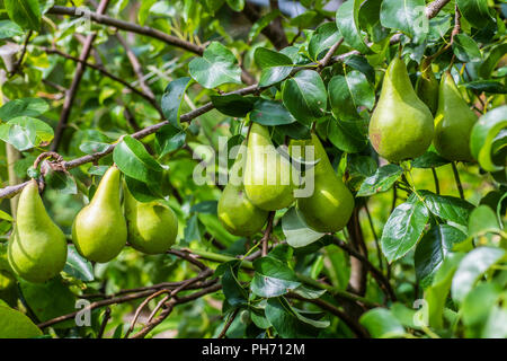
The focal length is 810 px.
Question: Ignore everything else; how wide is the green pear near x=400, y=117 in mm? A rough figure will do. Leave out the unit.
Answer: 62

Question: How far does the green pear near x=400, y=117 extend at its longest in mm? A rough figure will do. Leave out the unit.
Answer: 103

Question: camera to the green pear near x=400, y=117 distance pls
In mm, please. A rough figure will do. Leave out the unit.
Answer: 806

